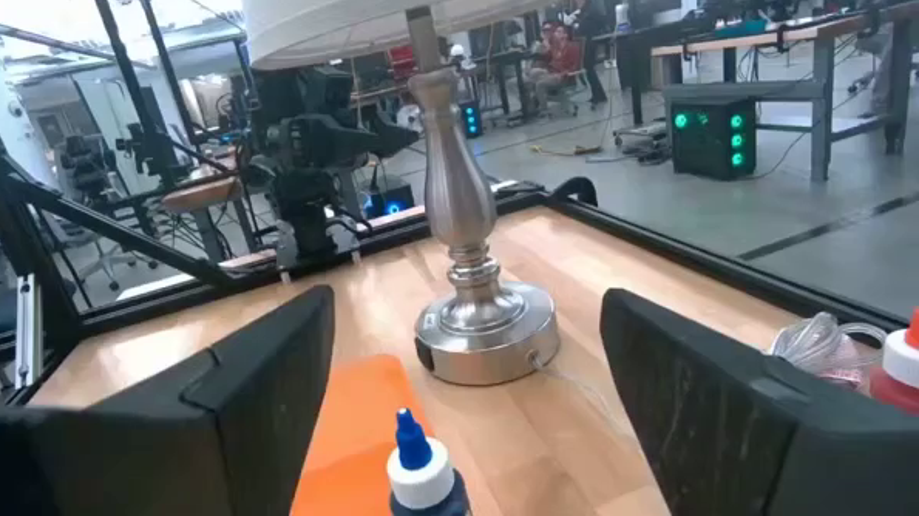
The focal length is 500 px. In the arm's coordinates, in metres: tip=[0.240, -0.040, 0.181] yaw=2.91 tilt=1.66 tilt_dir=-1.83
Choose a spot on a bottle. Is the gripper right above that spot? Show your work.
Bottle: pixel (427, 479)
Going straight down, the gripper lands: below the picture
Gap right in the picture ≈ -0.032 m
Gap up in the picture ≈ 0.072 m
Picture right, in the arm's axes = (cos(yaw), sin(yaw)) = (cos(2.91), sin(2.91)) = (-0.973, 0.230)
Picture up, in the arm's axes = (-sin(yaw), cos(yaw)) = (-0.230, -0.973)
Move = gap right · picture right + gap up · picture up = -0.032 · (-0.973, 0.230) + 0.072 · (-0.230, -0.973) = (0.015, -0.077) m
New position = tip + move = (0.240, -0.040) + (0.015, -0.077) = (0.255, -0.117) m
Distance to move = √(0.015² + (-0.077)²) = 0.078 m
Lined up (within 0.02 m)? 0.078 ≥ 0.02, so no
